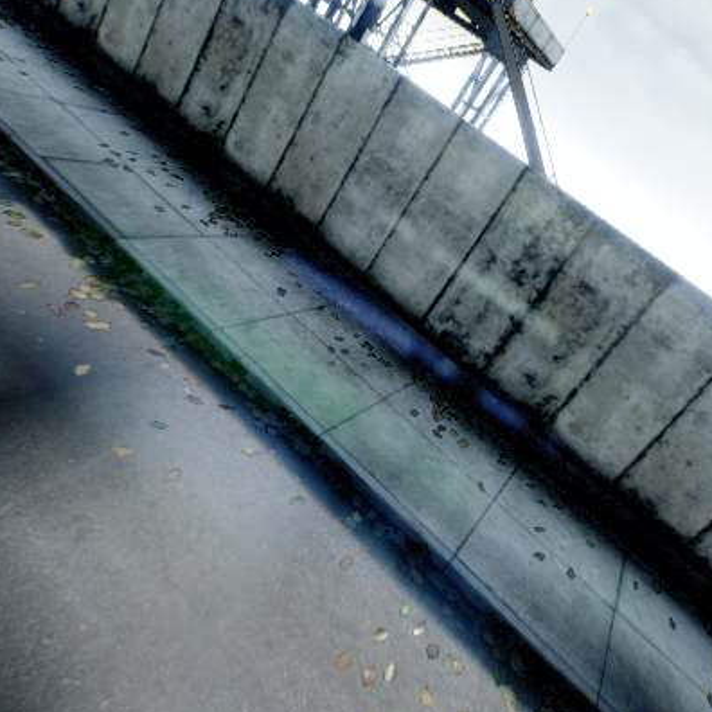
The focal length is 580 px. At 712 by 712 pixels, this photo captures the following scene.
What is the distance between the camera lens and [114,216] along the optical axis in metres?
8.06

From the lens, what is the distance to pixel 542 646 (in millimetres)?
5755

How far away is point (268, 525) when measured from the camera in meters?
5.61

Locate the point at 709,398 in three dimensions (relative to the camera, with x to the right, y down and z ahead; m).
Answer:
(4.63, 0.55, 7.00)

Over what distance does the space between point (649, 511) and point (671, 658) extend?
72.3 inches

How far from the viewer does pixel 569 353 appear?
785 cm

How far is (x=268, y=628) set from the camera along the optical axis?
4.86 metres

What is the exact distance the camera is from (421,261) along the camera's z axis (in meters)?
8.77

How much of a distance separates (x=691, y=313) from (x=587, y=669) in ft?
14.2

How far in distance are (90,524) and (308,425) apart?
2.39 m

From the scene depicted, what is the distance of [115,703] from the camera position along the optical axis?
4.03 meters

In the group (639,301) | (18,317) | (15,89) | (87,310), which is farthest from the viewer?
(15,89)

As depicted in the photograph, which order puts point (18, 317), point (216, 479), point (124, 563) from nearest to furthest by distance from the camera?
point (124, 563) < point (216, 479) < point (18, 317)

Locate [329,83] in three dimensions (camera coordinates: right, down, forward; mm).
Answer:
(-384, -4371, 8977)

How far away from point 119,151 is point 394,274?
4858 millimetres

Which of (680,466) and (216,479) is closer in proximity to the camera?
(216,479)

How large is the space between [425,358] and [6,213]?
18.7ft

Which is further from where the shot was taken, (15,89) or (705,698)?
(15,89)

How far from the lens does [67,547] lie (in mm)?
4643

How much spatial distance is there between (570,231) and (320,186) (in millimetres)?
4171

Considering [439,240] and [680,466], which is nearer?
[680,466]

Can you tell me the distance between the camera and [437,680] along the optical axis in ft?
17.0

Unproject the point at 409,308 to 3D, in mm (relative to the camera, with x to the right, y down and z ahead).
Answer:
(882, -785, 9048)
